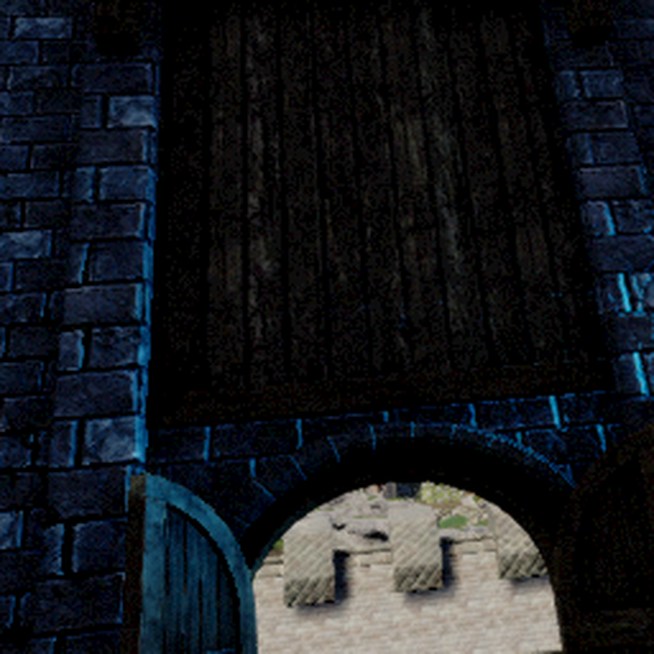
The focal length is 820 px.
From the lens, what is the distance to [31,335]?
466 centimetres

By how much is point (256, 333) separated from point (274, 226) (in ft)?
2.18

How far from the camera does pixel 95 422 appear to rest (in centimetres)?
445

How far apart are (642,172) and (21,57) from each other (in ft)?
12.9

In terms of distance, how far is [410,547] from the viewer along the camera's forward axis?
23.9 meters

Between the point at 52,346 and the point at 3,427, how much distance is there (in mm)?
454

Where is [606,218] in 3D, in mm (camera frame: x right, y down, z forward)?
(1713, -665, 4743)

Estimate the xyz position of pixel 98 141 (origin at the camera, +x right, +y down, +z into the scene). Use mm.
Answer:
(-1309, -1118, 4945)

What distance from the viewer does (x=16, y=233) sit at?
15.9 feet

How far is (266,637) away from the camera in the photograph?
23.9 meters

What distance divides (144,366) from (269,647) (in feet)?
68.6

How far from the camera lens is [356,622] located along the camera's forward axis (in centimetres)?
2390

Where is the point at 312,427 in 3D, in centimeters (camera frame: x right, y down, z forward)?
(-4, 51, 458)

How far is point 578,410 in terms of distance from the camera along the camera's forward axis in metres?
4.57

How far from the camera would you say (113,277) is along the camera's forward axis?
184 inches

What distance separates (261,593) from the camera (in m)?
24.2
